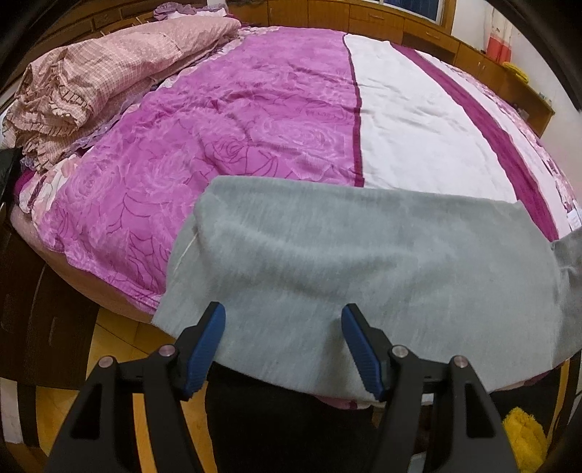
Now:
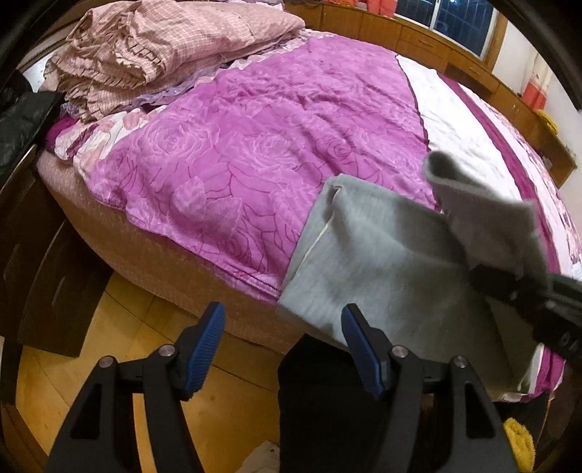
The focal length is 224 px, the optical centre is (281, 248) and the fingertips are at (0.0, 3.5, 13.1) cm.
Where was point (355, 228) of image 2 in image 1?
[211, 236]
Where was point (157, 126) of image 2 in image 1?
[79, 172]
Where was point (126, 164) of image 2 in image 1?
[59, 213]
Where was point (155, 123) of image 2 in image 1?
[79, 169]
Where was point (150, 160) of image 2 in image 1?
[74, 206]
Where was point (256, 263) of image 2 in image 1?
[148, 285]
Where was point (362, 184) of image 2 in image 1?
[238, 182]
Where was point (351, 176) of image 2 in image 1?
[230, 176]
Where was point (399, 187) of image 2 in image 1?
[301, 170]
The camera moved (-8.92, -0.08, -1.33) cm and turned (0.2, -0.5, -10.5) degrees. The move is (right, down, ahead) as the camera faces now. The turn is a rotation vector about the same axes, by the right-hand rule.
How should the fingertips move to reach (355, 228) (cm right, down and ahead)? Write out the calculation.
Same point in image 1: (211, 236)
Lens distortion: small
Without the rotation = (211, 236) rotated by (-0.2, 0.5, 10.5) degrees = (216, 224)
Shift in x = 216 - 355 = -139 px
Pixels from centre = 216 - 281 = -65 px
Depth = (focal length · move right - pixels from centre · move ahead) / shift = (224 · (-8.92) - (-65) · (-1.33)) / (-139) = (-1998.08 - 86.45) / (-139) = -2084.53 / (-139) = 15.0 cm
Right of the camera ≈ 5.1 cm
Down from the camera ≈ -1.4 cm
From the fingertips = (right, down, depth) - fingertips = (5.1, -1.4, 15.0) - (0.0, 3.5, 13.1) = (5.1, -4.9, 1.9) cm
If I closed now, would that point be between the fingertips? no
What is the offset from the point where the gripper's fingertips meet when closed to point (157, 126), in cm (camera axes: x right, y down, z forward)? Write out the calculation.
Same point in image 1: (79, 172)
Lens distortion: too large to triangulate
Depth by eye ≈ 19.7 cm
Right of the camera ≈ -14.1 cm
Down from the camera ≈ -13.8 cm
From the fingertips = (right, down, depth) - fingertips = (-14.1, -13.8, 19.7) - (0.0, 3.5, 13.1) = (-14.1, -17.3, 6.6) cm
If I closed now, would that point be between the fingertips? no
